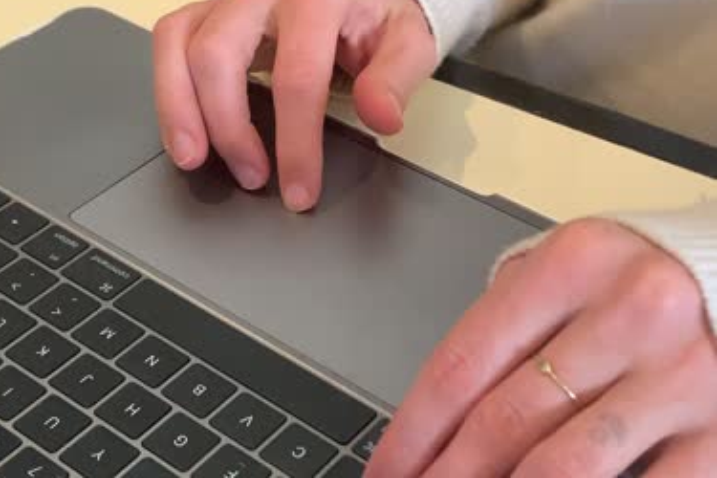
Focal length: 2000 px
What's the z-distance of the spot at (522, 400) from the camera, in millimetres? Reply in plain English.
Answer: The depth of the spot at (522, 400) is 608 millimetres.
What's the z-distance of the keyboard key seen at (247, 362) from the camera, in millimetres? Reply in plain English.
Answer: The depth of the keyboard key seen at (247, 362) is 667 millimetres.
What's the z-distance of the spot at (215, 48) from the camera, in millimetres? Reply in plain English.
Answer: The depth of the spot at (215, 48) is 754 millimetres.
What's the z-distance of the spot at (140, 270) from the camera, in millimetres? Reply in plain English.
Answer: The depth of the spot at (140, 270) is 703 millimetres.
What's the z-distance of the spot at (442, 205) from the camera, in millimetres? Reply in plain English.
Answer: The depth of the spot at (442, 205) is 727 millimetres.
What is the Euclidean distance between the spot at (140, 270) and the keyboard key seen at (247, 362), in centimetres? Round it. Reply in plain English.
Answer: As the crow flies, the spot at (140, 270) to the keyboard key seen at (247, 362) is 6 centimetres.
